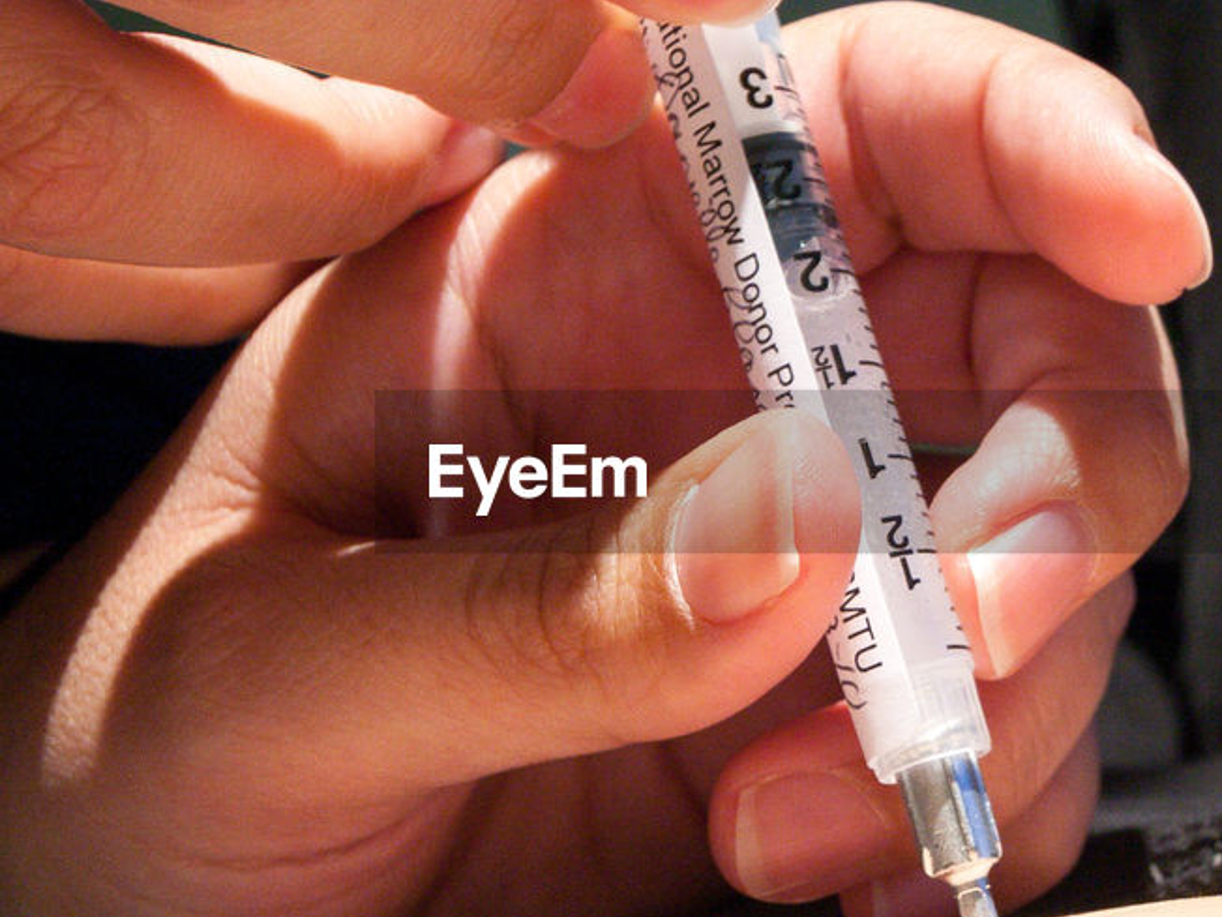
The spot at pixel (531, 420) closer than 31 centimetres to the lens? Reply YES or NO.
=> YES
Estimate the distance between the camera and the spot at pixel (64, 691). Round it. Spell it out.
=> sixteen centimetres
Tell me the distance from the viewpoint to the syringe barrel located at (825, 379). Round it. Spell it out.
=> sixteen centimetres
Between the syringe barrel located at (825, 379) and the spot at pixel (1142, 389), how far is it? Round it. Spell it out.
=> four centimetres
Check whether the distance from the camera to the spot at pixel (1142, 389) exceeds 11 centimetres. Reply YES or NO.
=> YES
